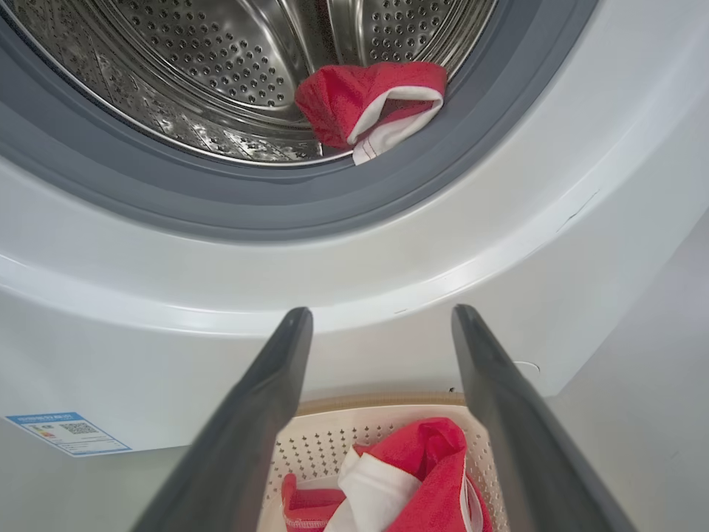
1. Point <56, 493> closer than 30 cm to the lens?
no
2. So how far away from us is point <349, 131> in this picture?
24.3 cm
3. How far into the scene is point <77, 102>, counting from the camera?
23.2 cm
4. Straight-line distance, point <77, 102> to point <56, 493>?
43.7 cm
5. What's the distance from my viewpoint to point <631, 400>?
46.4 cm
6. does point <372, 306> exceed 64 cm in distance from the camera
no
